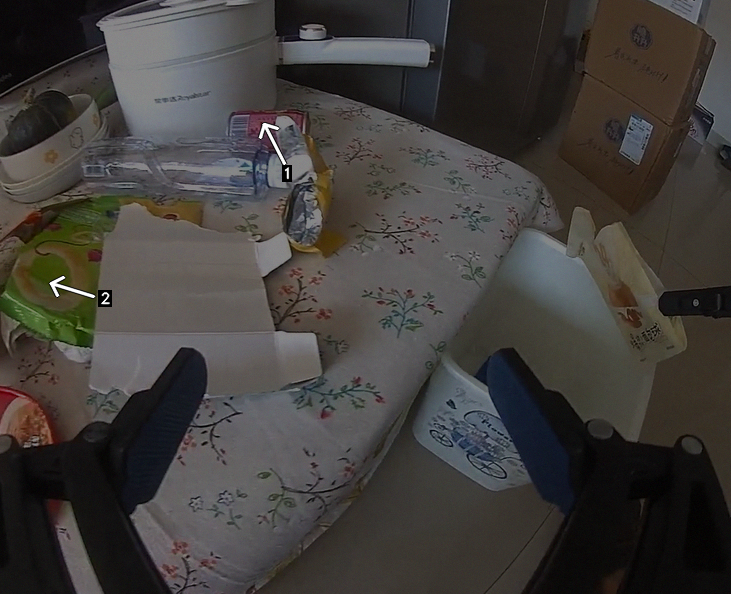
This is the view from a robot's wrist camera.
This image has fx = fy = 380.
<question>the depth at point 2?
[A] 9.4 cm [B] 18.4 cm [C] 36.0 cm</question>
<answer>B</answer>
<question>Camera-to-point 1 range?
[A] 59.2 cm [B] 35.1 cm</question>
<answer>B</answer>
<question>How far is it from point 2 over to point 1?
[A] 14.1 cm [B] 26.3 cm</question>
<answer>B</answer>
